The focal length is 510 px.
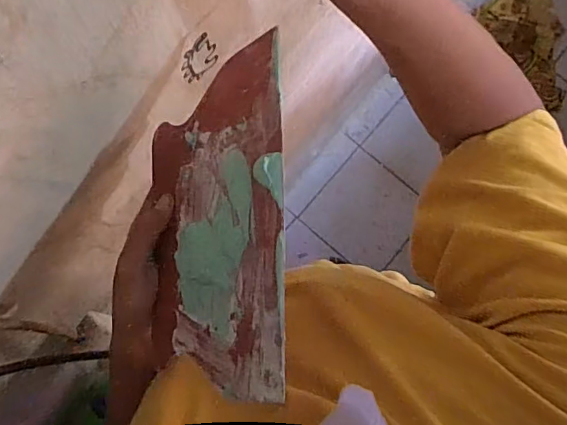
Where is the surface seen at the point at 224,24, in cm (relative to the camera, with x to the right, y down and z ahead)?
(-4.6, -14.6, 39.4)

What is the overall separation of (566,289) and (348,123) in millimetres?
1325

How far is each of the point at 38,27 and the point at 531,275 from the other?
27.9cm

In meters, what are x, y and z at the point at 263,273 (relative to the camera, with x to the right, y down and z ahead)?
(-0.011, 0.033, 0.274)

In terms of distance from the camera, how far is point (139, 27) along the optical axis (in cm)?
29.8

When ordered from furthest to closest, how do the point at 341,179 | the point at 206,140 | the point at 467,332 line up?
the point at 341,179, the point at 206,140, the point at 467,332

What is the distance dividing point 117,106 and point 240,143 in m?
0.096

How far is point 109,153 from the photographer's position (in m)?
0.382

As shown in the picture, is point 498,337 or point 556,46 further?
point 556,46

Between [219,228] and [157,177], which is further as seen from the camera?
[157,177]

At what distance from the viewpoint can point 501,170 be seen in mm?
329

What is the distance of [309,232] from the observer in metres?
1.560

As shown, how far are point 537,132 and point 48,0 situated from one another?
0.998ft

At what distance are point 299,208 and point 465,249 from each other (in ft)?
4.064

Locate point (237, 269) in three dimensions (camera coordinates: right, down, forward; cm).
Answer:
(-2.6, 3.3, 29.4)

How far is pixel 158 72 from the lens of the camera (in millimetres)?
356

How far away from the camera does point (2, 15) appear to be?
0.691ft

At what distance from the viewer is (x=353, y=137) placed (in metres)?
1.567

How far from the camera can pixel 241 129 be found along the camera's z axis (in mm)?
317

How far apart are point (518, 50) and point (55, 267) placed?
1610 millimetres

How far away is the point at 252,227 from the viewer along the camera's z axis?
290 mm

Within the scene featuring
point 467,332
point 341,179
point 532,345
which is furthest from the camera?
point 341,179

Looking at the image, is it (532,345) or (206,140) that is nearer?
(532,345)
